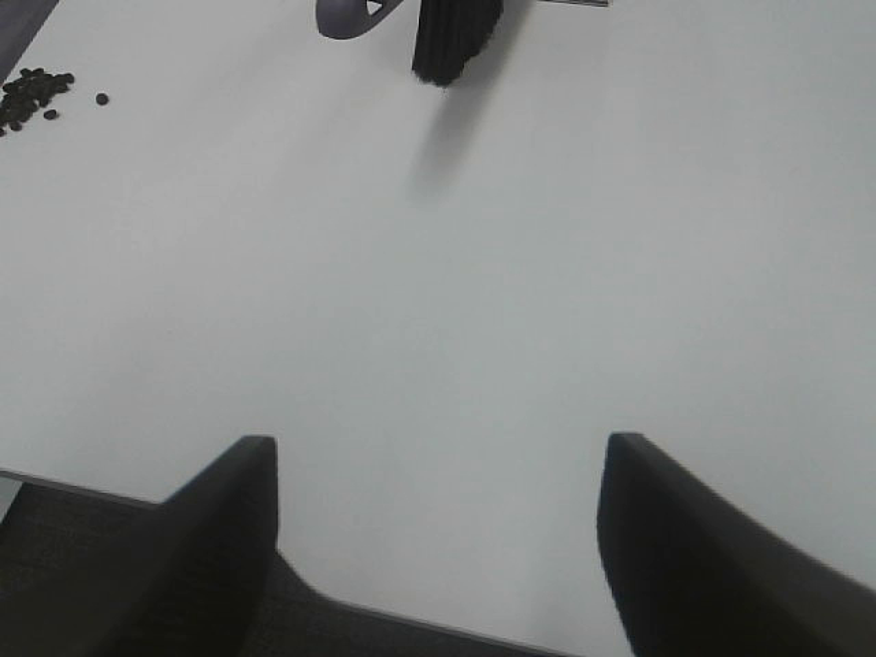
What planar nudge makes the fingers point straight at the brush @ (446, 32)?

Right by 1.5 cm, up by 7.9 cm.

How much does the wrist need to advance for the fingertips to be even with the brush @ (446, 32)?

42.7 cm.

